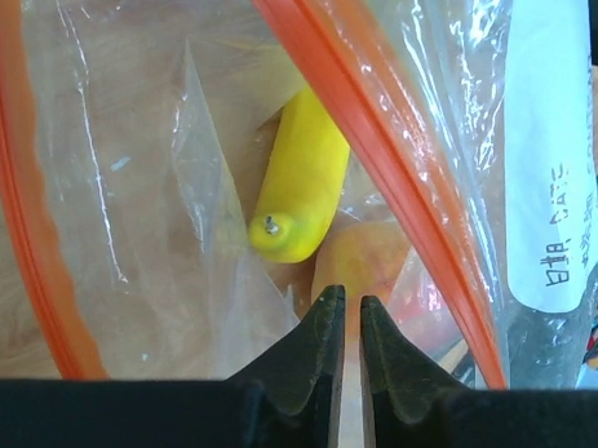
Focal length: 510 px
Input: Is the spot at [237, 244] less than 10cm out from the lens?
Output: no
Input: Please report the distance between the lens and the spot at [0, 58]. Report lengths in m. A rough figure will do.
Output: It's roughly 0.19m from the lens.
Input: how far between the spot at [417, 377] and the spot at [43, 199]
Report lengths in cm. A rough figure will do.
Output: Approximately 16cm.
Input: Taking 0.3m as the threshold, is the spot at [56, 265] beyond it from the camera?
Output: no
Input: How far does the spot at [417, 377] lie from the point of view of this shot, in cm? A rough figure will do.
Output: Roughly 8cm from the viewpoint.
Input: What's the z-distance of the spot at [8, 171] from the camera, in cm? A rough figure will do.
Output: Maybe 19cm.
